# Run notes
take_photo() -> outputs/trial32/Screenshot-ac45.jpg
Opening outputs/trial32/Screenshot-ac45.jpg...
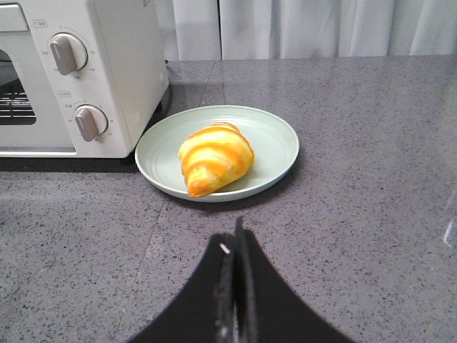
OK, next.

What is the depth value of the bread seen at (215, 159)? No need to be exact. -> 35 centimetres.
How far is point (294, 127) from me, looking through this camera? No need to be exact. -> 50 centimetres.
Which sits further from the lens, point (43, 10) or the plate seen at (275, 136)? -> The plate seen at (275, 136).
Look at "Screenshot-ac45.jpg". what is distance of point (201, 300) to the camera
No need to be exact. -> 8 centimetres.
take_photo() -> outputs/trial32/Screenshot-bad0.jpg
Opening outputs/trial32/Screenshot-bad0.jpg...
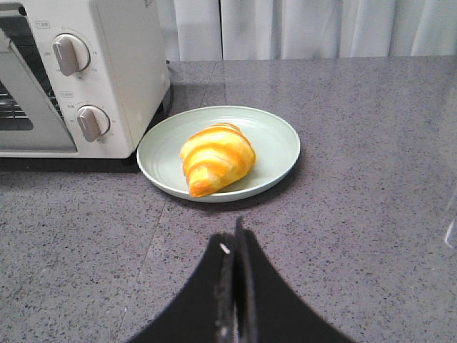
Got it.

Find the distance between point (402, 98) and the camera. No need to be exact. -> 55 centimetres.
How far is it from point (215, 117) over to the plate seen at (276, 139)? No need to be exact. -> 10 centimetres.
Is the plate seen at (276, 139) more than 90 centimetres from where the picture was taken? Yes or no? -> No.
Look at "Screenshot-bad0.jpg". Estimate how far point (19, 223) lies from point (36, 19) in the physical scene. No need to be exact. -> 20 centimetres.
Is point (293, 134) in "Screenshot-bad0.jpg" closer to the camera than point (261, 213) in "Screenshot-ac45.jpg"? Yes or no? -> No.
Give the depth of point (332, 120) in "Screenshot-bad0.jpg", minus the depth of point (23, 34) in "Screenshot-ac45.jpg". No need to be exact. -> 18 centimetres.
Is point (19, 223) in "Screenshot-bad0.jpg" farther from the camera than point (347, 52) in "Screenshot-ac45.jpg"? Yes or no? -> No.
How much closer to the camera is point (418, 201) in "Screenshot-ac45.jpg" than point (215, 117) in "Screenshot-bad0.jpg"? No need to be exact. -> 14 centimetres.
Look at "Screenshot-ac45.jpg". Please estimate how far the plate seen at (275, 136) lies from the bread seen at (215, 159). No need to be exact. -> 13 centimetres.
